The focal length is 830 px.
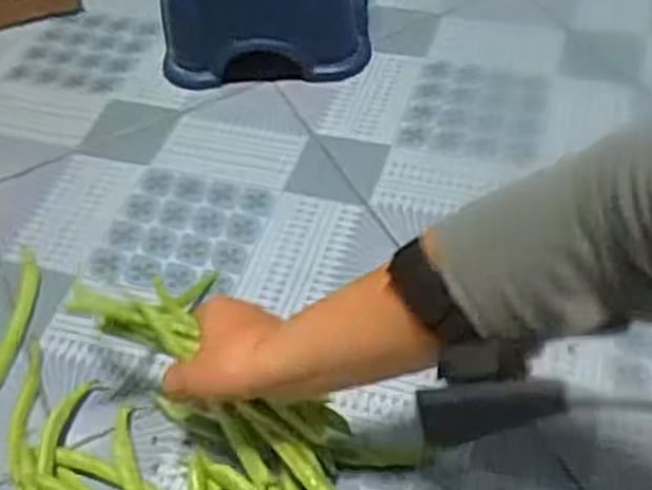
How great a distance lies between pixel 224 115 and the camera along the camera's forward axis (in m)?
0.823

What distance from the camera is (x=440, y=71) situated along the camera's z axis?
83.0 centimetres

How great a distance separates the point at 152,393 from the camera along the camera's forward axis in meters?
0.618

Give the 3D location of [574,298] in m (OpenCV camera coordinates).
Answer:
(0.110, 0.024, 0.363)

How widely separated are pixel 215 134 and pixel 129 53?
6.88 inches

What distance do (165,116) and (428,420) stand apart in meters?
0.526

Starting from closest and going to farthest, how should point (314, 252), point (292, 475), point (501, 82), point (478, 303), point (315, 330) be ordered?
point (478, 303) → point (315, 330) → point (292, 475) → point (314, 252) → point (501, 82)

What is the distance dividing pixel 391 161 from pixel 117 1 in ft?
1.386

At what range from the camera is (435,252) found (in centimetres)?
38.9

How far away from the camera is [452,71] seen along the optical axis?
828mm

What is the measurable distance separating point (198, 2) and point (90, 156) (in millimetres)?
179

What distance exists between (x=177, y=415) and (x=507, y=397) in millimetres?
291

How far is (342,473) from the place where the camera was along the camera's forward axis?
22.39 inches

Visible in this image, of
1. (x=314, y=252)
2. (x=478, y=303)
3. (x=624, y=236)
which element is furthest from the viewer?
(x=314, y=252)

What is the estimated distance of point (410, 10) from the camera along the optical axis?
92.2cm

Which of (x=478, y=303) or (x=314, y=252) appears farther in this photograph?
(x=314, y=252)

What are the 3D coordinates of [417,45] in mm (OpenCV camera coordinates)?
(95, -207, 862)

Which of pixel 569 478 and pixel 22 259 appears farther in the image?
pixel 22 259

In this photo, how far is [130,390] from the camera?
631 mm

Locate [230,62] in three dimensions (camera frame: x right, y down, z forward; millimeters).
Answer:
(-94, -181, 829)

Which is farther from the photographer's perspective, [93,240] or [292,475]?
[93,240]

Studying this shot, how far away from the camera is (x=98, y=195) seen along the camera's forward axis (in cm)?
76.3
